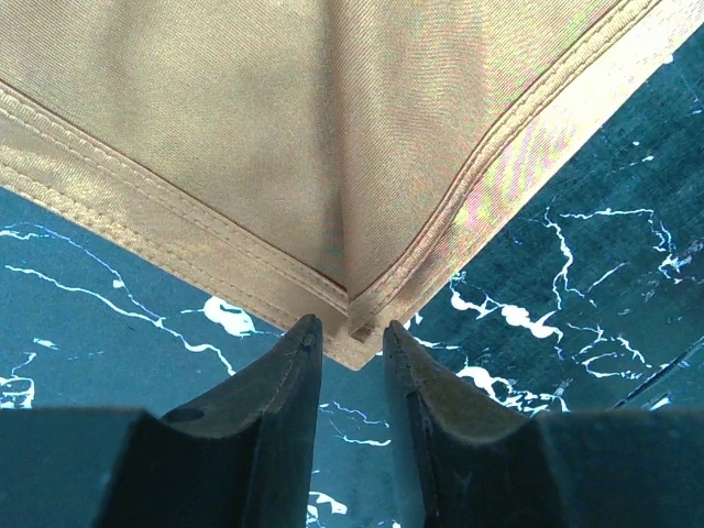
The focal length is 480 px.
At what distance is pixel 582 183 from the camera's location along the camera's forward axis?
0.161 metres

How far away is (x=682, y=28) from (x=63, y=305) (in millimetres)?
207

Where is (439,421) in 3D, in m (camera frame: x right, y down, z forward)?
(0.013, 0.023, 0.068)

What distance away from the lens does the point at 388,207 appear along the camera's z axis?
13.8 cm

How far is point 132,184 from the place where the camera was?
0.448 feet

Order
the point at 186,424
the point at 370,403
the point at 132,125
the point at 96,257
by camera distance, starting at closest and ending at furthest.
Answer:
the point at 186,424, the point at 132,125, the point at 96,257, the point at 370,403

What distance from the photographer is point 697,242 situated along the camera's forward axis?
0.183 m

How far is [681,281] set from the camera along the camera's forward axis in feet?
0.631

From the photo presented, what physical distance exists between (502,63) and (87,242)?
0.439ft

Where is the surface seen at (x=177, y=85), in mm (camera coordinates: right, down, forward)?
(-46, -47, 126)

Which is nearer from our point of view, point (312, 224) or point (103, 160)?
point (103, 160)

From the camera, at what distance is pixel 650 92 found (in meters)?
0.147

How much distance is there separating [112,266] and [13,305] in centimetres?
3.6

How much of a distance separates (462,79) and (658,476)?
0.392ft

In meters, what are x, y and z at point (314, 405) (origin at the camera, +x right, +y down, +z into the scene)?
(-0.010, 0.037, 0.126)

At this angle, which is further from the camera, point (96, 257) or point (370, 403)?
point (370, 403)

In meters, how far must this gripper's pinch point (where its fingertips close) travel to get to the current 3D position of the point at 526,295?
0.077

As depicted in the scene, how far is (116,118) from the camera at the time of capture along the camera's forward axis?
12.7 cm

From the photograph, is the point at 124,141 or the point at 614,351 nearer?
the point at 124,141

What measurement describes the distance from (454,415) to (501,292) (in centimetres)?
11.6

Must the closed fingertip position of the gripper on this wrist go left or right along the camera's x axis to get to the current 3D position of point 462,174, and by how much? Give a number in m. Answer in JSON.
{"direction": "right", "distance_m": 0.033}

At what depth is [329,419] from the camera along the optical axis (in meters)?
0.207

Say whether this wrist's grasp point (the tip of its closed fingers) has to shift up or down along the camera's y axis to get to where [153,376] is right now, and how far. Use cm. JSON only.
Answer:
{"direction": "down", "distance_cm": 2.4}

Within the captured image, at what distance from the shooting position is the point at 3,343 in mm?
163

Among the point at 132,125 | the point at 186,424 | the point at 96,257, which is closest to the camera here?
the point at 186,424

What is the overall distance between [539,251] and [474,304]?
3.1cm

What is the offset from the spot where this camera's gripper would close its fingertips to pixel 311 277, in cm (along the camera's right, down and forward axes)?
(-1.3, -1.4, 1.3)
